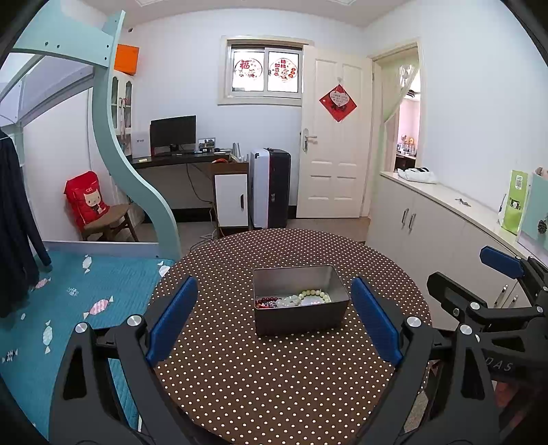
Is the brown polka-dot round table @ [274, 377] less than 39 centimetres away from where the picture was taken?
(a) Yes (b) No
(a)
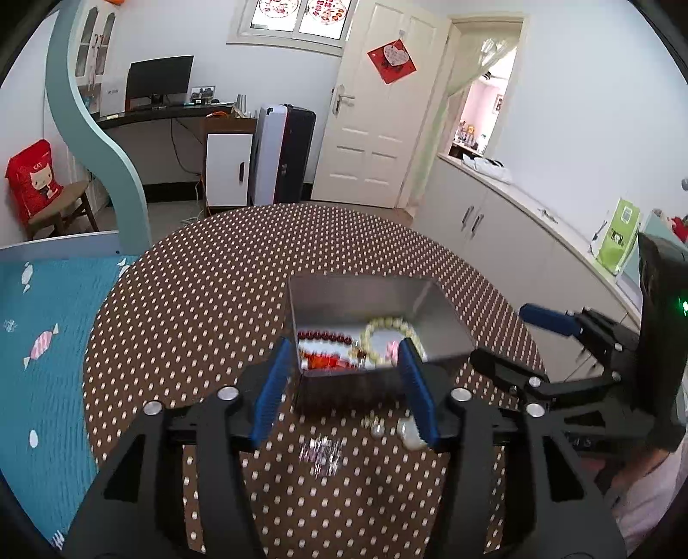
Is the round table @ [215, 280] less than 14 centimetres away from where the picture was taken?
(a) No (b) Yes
(a)
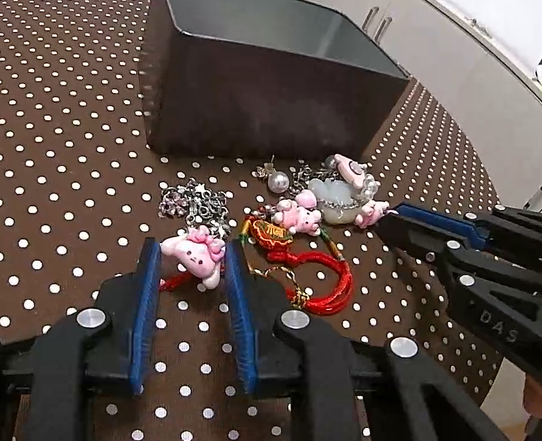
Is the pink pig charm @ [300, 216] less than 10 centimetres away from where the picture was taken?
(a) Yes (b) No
(b)
